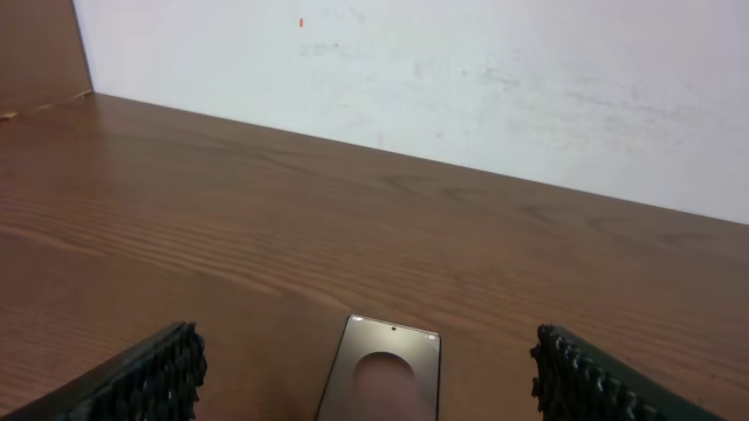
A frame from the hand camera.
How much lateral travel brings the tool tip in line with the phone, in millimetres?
Right 5 mm.

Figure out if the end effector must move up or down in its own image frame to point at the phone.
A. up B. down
B

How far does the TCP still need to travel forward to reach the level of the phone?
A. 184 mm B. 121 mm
B

